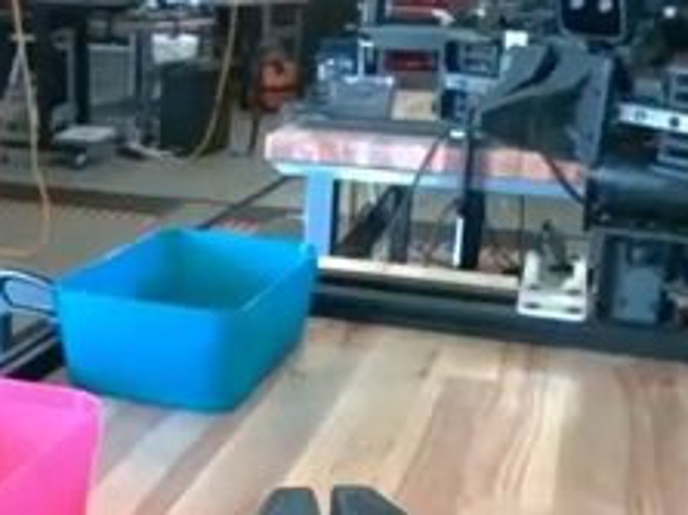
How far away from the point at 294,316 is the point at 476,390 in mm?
133

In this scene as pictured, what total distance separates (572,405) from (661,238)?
6.12 inches

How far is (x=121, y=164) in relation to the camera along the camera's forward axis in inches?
227.77

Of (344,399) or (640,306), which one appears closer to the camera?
(344,399)

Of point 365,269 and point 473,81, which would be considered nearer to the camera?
point 473,81

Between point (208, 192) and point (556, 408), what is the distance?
463.3 centimetres

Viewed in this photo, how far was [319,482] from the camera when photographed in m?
0.514

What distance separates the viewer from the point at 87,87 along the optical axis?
5923 mm

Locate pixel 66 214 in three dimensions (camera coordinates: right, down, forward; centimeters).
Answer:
(-132.3, -20.5, 468.8)

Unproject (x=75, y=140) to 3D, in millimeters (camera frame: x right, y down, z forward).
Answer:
(-1569, -679, 5791)

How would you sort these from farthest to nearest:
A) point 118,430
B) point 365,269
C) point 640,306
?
1. point 365,269
2. point 640,306
3. point 118,430

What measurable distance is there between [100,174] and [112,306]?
16.693 ft

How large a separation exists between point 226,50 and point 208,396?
5.466 m

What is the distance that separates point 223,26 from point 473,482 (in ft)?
18.586

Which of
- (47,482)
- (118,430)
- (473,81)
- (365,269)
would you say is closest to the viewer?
(47,482)

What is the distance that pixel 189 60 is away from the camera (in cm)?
599.6

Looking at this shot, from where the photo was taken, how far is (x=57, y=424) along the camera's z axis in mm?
441

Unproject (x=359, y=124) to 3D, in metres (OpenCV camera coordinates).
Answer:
(0.023, -0.241, 1.897)

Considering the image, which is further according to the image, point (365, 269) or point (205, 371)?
point (365, 269)

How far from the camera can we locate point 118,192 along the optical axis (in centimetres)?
510.5

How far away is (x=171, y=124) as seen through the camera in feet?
19.896

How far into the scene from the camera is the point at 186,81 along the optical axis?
6000 mm

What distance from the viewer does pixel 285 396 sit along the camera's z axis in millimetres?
624
